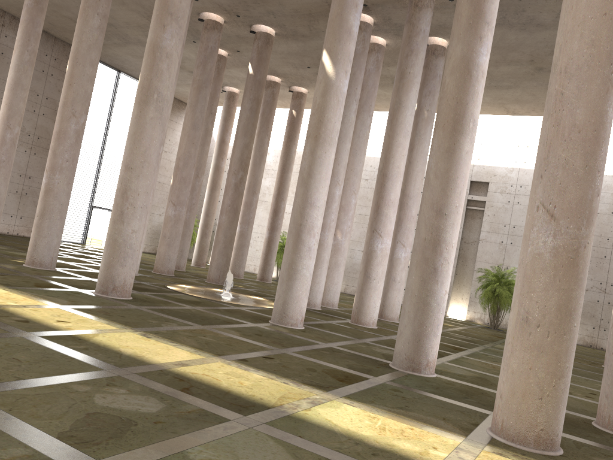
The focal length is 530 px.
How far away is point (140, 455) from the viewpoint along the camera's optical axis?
407 centimetres

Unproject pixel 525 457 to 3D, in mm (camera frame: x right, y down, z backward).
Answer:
(2419, 2518, -5868)

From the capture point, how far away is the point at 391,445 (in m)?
5.41

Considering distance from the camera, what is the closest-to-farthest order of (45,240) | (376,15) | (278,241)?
1. (45,240)
2. (376,15)
3. (278,241)

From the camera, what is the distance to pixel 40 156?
27.8 meters

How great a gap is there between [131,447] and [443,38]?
18709 mm

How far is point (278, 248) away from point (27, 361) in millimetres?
24536

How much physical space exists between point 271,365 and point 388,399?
1.85 meters

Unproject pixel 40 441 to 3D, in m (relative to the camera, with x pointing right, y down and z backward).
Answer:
(-2.00, 1.59, -3.99)

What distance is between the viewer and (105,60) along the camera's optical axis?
30009mm

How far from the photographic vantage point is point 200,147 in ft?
81.0

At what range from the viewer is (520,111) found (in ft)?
83.7

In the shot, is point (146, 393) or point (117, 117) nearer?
point (146, 393)

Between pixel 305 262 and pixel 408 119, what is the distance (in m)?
6.23

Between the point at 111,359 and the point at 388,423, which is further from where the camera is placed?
the point at 111,359

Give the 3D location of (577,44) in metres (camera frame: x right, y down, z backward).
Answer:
(3.33, -2.28, -6.52)

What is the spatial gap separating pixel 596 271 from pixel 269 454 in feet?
81.6

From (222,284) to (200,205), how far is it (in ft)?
56.4

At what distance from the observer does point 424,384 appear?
29.2ft

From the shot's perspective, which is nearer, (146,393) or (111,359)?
(146,393)

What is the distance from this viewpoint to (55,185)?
49.2 ft

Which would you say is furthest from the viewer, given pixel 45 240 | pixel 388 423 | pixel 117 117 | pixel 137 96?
pixel 117 117

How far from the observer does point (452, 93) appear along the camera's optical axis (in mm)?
9980
